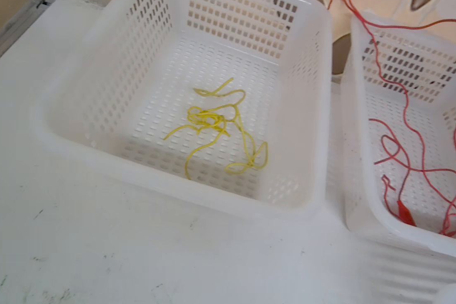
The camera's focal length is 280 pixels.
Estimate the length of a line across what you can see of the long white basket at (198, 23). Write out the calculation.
True size ~ 26.1 cm
Edges: (82, 42), (328, 120)
Size in pixels = sqrt((328 - 82)**2 + (120 - 42)**2) = 258 px
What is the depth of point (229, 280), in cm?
30.1
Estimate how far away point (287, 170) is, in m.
0.32
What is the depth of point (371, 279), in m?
0.34
